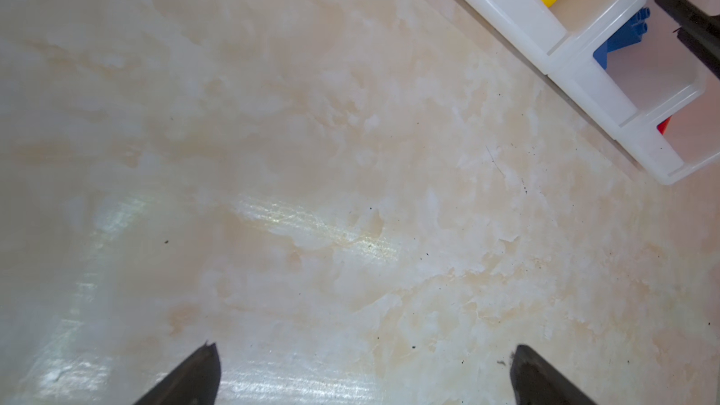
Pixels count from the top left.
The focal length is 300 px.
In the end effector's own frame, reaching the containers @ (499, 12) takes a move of 0.10 meters to the right, 0.10 meters up and 0.17 meters forward.
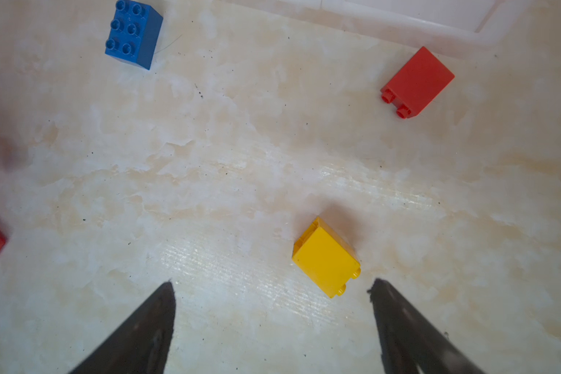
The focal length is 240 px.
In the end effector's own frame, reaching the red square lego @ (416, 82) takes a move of 0.11 meters to the right, 0.05 meters up and 0.12 meters forward.
